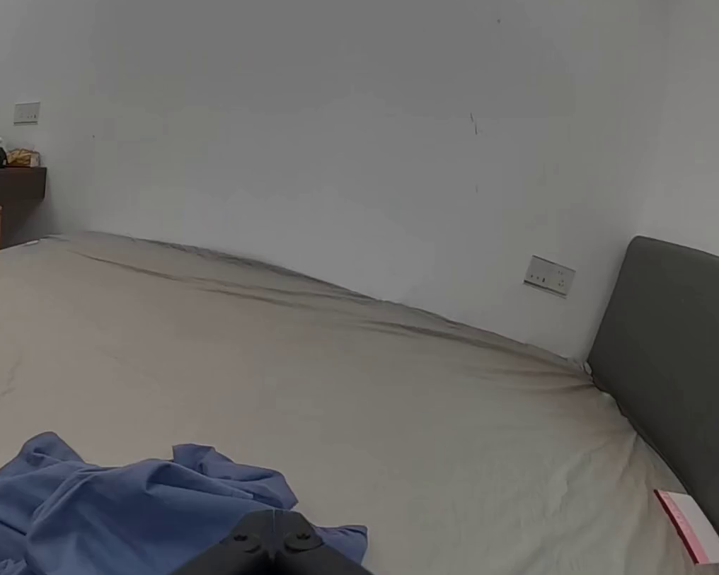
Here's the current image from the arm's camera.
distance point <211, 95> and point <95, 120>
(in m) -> About 0.52 m, straight-line.
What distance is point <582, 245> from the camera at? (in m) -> Roughly 1.28 m from the viewpoint.
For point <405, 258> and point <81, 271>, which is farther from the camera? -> It's point <405, 258>.
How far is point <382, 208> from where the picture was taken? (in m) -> About 1.31 m from the camera.
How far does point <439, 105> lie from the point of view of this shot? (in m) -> Close to 1.22 m.
